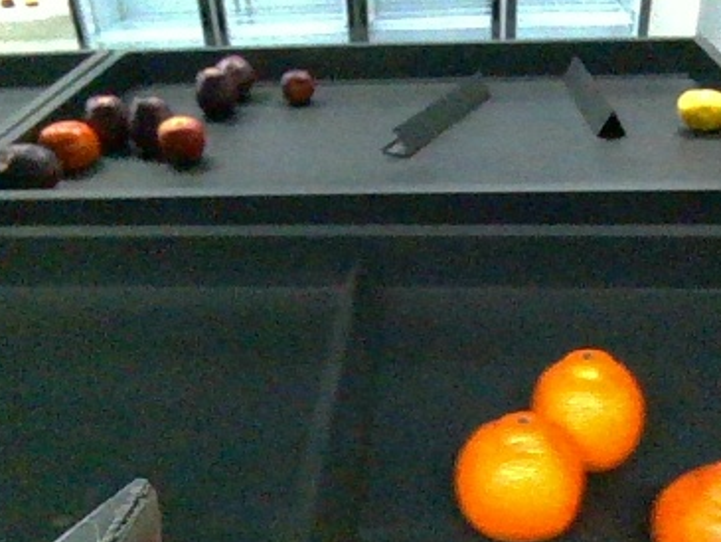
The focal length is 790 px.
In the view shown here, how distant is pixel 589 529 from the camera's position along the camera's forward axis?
57.9 centimetres

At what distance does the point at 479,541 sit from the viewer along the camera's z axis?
578mm

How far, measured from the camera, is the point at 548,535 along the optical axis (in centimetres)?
55.2

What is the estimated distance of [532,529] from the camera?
543mm

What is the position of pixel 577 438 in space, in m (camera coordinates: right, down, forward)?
(0.170, 0.131, 0.597)

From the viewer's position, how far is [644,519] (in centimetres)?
58.2

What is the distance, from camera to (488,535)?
1.856 ft

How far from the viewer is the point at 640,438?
0.661 metres

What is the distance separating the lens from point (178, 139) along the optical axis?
125.4 centimetres

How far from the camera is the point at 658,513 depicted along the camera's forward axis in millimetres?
526
